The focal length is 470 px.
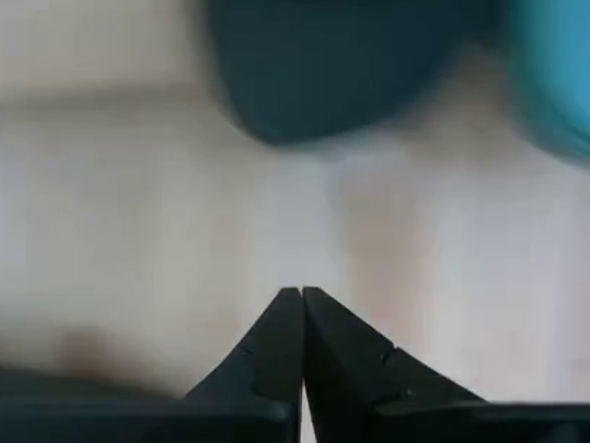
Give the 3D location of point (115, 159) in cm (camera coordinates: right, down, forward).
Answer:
(-7.8, -2.7, 19.7)

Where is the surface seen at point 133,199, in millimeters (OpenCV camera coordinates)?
(-71, -9, 200)

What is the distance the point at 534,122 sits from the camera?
14.7 cm

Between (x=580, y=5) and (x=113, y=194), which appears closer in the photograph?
(x=580, y=5)

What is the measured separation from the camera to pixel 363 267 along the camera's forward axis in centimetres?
21.7

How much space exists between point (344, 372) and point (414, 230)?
15.5 centimetres

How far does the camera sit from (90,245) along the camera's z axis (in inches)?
7.91

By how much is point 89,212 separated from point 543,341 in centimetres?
22.1

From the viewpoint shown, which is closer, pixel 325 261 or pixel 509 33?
pixel 509 33

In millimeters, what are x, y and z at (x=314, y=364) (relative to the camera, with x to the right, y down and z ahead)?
(3, 27, 87)

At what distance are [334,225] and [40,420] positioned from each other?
0.183 m

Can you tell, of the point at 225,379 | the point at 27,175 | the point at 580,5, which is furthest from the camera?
the point at 27,175

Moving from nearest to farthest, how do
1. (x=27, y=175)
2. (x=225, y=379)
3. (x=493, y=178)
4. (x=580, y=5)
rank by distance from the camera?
(x=225, y=379)
(x=580, y=5)
(x=27, y=175)
(x=493, y=178)

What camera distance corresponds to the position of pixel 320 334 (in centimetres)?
8.2

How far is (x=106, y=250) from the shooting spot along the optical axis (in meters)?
0.202

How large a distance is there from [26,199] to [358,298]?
0.156 metres

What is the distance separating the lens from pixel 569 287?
9.04 inches

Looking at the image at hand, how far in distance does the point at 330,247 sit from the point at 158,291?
0.264 ft

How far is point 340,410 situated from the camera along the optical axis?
73mm

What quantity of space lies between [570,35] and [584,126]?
2.6 cm

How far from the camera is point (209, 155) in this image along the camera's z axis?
202mm

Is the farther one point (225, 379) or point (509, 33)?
point (509, 33)

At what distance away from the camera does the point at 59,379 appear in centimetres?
20.3
